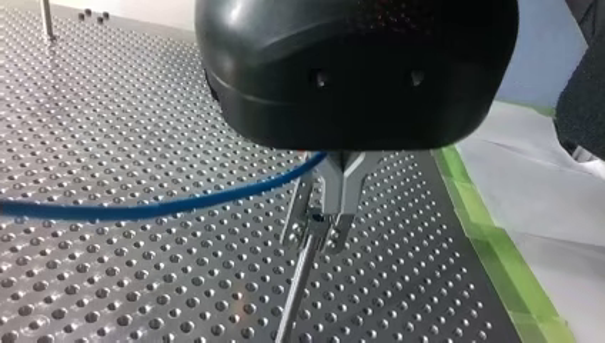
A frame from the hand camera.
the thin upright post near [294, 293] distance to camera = 24 cm
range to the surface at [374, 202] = 46 cm
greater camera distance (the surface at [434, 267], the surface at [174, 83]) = the surface at [174, 83]
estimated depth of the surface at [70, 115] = 47 cm
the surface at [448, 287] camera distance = 37 cm
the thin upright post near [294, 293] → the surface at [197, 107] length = 37 cm
